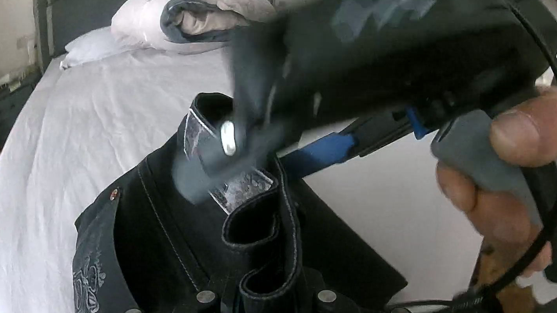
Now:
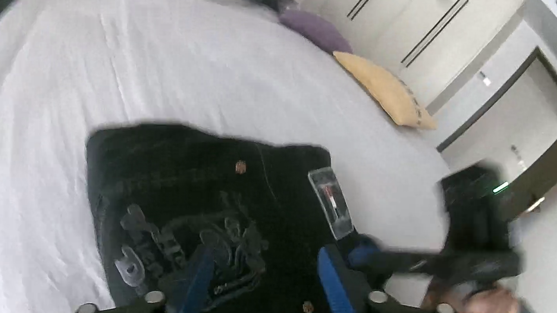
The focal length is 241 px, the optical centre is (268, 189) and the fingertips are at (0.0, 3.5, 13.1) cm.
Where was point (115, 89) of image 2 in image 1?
[115, 161]
